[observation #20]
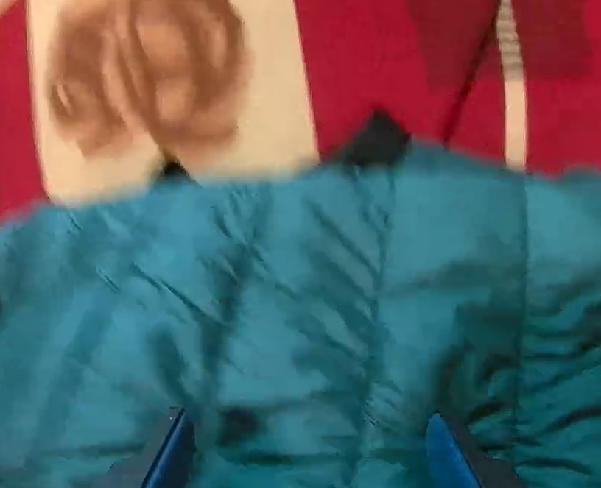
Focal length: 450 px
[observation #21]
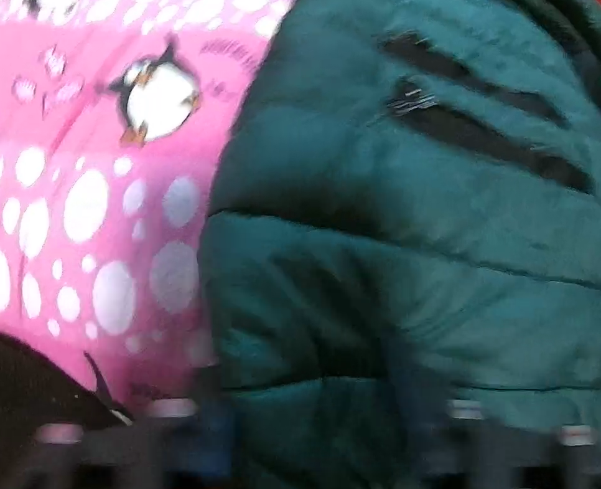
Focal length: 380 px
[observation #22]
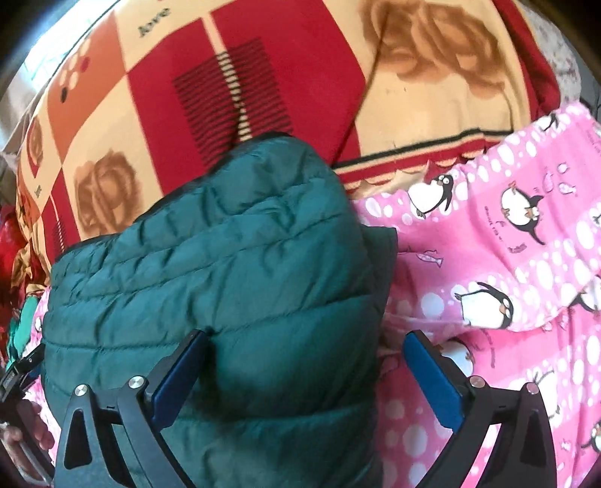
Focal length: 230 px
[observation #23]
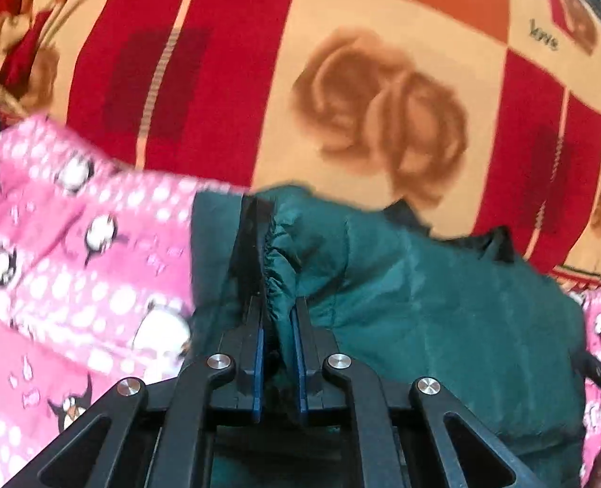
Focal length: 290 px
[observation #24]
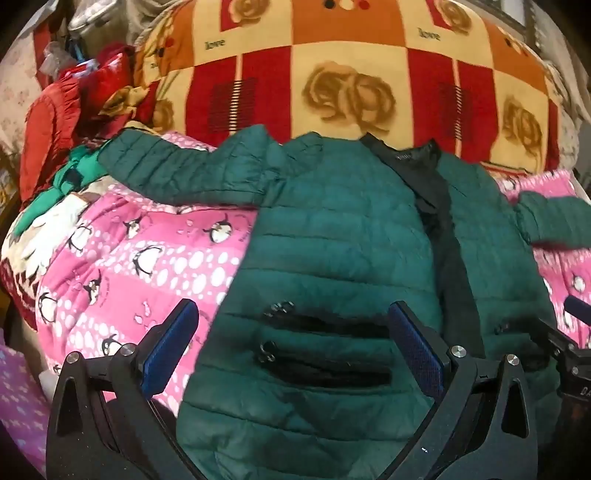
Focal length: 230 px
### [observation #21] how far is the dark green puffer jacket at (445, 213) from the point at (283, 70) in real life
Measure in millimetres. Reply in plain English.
Straight-line distance, the point at (283, 70) to the dark green puffer jacket at (445, 213): 74 millimeters.

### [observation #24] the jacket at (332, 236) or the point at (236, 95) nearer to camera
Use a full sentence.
Between the jacket at (332, 236) and the point at (236, 95), the one more in the foreground is the jacket at (332, 236).

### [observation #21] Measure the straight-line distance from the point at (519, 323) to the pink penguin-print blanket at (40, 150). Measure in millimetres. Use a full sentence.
distance from the point at (519, 323) to the pink penguin-print blanket at (40, 150) is roughly 190 millimeters

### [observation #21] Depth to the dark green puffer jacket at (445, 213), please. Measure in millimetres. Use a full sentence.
Relative to the camera, the dark green puffer jacket at (445, 213) sits at a depth of 118 millimeters.

